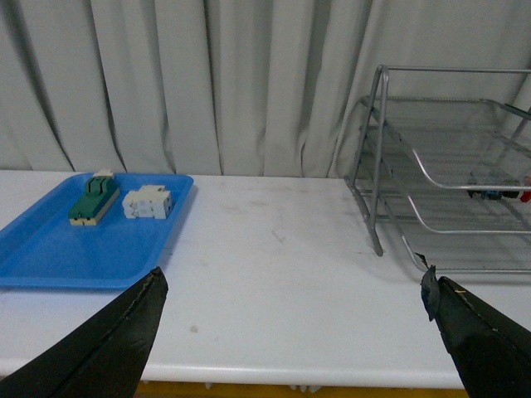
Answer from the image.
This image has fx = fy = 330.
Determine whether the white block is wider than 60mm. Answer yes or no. yes
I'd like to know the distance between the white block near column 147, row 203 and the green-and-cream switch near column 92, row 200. 113mm
